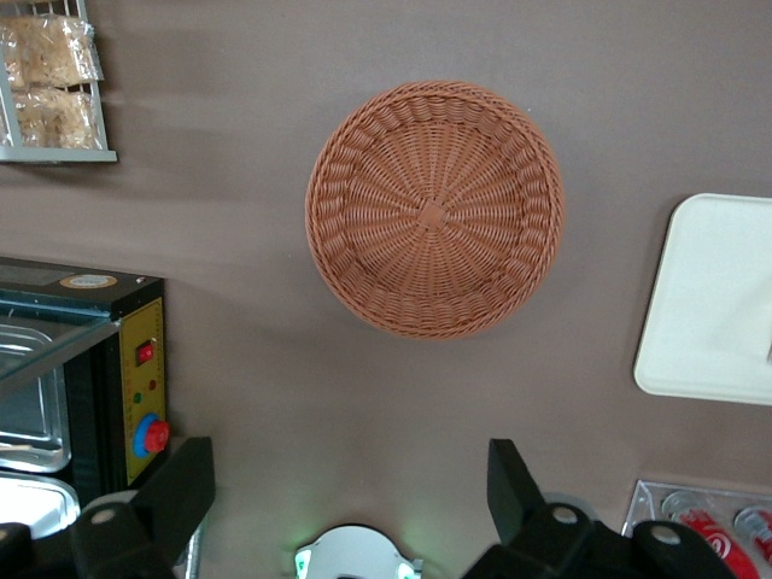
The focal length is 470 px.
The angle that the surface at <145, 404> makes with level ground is 87 deg.
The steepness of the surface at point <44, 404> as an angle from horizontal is 4 deg.
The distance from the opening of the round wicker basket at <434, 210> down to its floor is 0.046 m.
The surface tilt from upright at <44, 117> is 67 deg.
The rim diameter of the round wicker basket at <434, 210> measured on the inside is 0.274 m.
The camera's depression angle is 74 deg.
